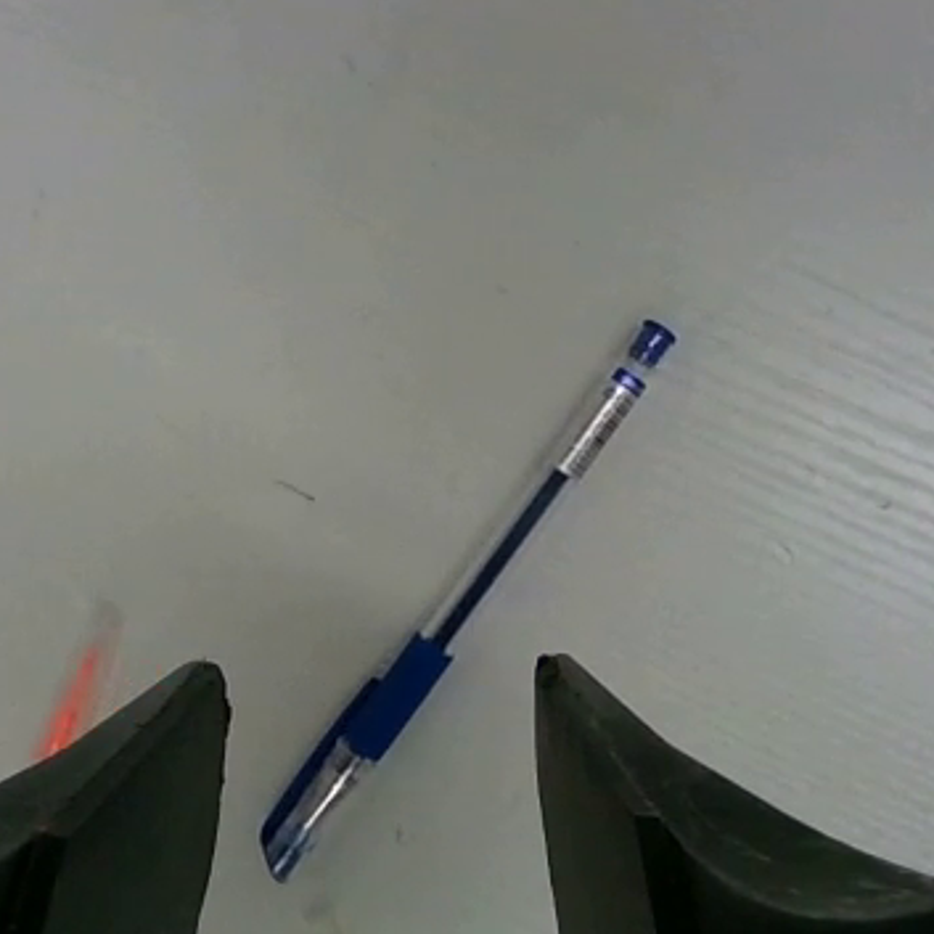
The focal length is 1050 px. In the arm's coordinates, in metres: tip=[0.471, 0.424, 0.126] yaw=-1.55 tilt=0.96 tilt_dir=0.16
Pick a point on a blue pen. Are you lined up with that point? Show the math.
Blue pen: pixel (488, 567)
Going straight down, the gripper lands at: (471, 657)
Offset right in the picture ≈ 0.005 m
Offset up in the picture ≈ 0.019 m
Picture right, in the arm's axes = (cos(yaw), sin(yaw)) = (cos(-1.55), sin(-1.55)) = (0.021, -1.000)
Picture up, in the arm's axes = (-sin(yaw), cos(yaw)) = (1.000, 0.021)
Move = offset right × picture right + offset up × picture up = 0.005 × (0.021, -1.000) + 0.019 × (1.000, 0.021) = (0.019, -0.005) m
Target = tip + move = (0.471, 0.424) + (0.019, -0.005) = (0.490, 0.419) m
Distance to move = √(0.019² + (-0.005)²) = 0.01965 m
Lined up (within 0.02 m)? 0.01965 < 0.02, so yes
